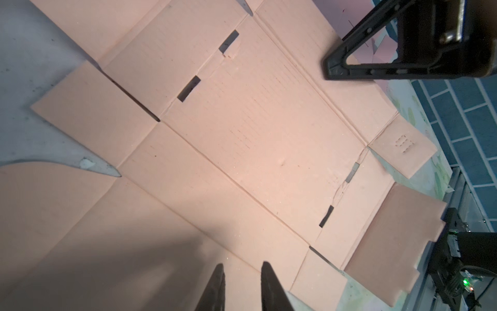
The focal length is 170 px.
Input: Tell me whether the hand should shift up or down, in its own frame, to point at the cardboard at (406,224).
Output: Shift down.
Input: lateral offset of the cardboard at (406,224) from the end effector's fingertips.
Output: Approximately 15.3 centimeters to the right.
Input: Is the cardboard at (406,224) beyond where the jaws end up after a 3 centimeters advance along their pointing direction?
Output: Yes.
